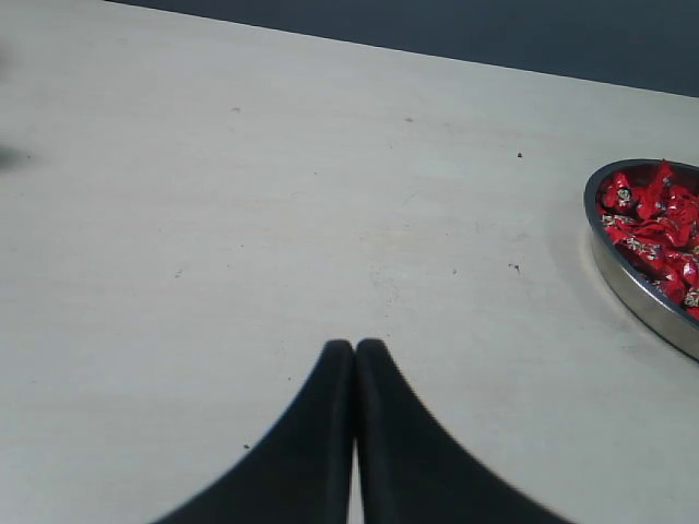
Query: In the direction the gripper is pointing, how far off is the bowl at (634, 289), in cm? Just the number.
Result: 23.5
